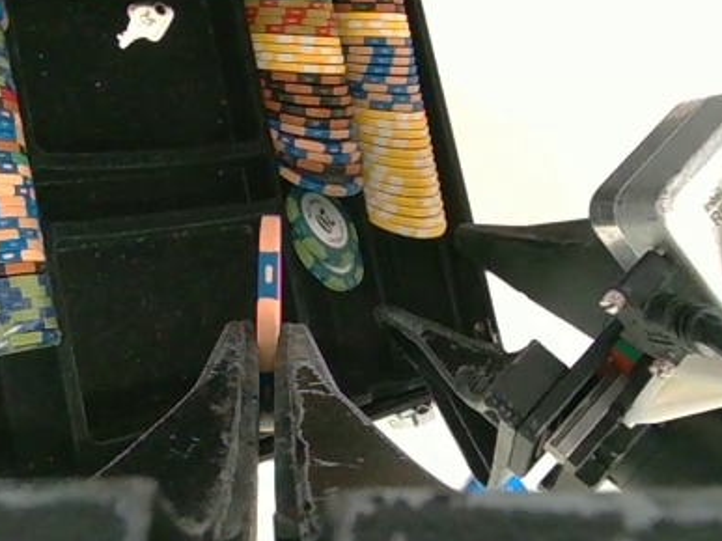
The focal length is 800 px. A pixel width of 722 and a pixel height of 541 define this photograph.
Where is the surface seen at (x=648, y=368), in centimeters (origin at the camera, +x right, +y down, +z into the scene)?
(7.0, 2.4, 20.5)

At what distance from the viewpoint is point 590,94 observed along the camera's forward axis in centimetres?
53.5

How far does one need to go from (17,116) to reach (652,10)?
1.685 feet

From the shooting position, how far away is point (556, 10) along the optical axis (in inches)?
20.64

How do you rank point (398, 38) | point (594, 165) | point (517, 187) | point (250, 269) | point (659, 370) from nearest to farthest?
point (659, 370) → point (250, 269) → point (398, 38) → point (517, 187) → point (594, 165)

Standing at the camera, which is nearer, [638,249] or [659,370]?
[638,249]

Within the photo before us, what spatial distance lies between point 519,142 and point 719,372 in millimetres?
303

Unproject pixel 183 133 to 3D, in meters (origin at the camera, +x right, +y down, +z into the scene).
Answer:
(-0.071, -0.055, 0.314)

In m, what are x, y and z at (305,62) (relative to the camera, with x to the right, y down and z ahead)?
(-0.023, -0.083, 0.317)

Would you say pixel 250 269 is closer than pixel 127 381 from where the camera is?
No

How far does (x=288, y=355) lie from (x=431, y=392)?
0.651 ft

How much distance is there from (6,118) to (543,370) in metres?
0.17

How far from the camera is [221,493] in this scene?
0.07 meters

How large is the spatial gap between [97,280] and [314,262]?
86mm

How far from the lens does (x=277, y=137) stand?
0.32 metres

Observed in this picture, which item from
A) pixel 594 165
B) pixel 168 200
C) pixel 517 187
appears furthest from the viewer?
pixel 594 165

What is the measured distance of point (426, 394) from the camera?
33.4 cm

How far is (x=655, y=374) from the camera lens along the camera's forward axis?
201 mm

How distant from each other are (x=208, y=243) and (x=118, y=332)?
5.3 cm

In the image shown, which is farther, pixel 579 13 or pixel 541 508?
pixel 579 13

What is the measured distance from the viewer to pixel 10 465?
247 millimetres

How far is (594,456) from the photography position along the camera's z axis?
0.21 meters

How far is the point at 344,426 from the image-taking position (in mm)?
95
